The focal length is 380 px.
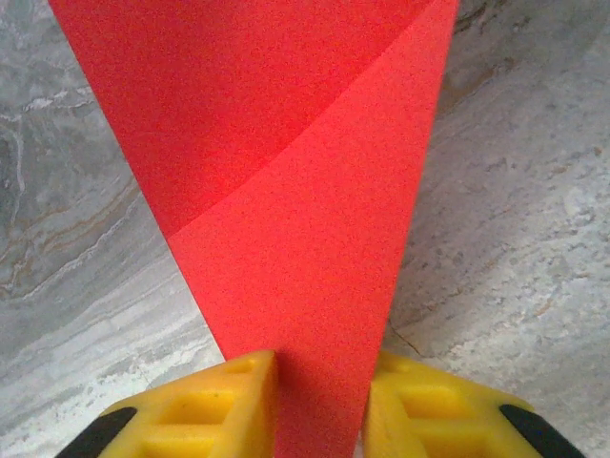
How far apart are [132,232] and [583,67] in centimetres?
13.3

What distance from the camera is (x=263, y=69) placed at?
3.97 inches

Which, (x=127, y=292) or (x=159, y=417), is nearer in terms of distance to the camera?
(x=159, y=417)

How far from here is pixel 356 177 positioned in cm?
8.8

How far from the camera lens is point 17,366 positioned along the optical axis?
0.12 m

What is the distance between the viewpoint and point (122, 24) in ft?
0.36

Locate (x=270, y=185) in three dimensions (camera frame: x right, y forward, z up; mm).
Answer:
(-11, 100, 12)

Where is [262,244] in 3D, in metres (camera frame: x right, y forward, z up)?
(-0.012, 0.099, -0.004)

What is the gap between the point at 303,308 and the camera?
0.300 feet

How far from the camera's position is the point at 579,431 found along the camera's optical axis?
0.09 metres

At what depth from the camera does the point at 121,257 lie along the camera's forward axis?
0.12 meters

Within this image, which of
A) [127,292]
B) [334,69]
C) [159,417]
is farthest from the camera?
[127,292]

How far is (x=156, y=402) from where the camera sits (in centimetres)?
6.6

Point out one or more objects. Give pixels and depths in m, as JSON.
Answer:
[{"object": "paper", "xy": [306, 190], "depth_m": 0.095}]

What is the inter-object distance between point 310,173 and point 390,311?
43mm

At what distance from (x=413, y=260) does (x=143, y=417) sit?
7.1cm

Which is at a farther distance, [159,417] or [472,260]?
[472,260]

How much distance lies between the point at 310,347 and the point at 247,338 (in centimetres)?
2.0
